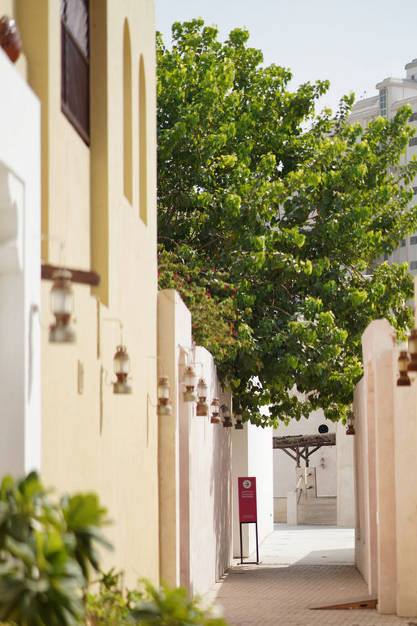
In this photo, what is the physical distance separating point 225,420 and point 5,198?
57.1ft

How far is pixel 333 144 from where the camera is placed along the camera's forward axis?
23866 millimetres

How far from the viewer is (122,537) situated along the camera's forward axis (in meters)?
11.5

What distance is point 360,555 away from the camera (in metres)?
22.3

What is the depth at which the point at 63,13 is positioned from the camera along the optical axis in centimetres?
980

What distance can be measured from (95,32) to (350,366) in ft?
43.5

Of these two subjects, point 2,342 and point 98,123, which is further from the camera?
point 98,123

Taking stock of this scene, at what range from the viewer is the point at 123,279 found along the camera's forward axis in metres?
12.0

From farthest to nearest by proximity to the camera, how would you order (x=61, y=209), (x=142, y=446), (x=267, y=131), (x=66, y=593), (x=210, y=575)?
(x=267, y=131) > (x=210, y=575) > (x=142, y=446) > (x=61, y=209) > (x=66, y=593)

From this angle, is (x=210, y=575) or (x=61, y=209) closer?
(x=61, y=209)

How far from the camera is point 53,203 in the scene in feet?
27.7

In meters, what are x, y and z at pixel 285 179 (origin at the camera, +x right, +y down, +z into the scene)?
(1.62, -2.83, 24.24)

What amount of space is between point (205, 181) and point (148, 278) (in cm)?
928

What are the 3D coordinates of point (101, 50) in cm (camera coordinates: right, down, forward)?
(-105, -255, 1122)

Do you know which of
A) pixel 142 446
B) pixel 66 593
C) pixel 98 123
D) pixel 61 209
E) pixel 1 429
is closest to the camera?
pixel 66 593

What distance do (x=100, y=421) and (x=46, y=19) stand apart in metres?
3.70

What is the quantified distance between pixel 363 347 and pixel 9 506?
1504cm

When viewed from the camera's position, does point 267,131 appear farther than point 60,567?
Yes

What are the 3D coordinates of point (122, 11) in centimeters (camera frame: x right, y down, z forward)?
(-92, -322, 1233)

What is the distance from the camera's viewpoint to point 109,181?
1095 centimetres

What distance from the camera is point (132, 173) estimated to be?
13.1 m

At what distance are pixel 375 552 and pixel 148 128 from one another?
24.7 ft

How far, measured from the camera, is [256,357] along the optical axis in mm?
22056
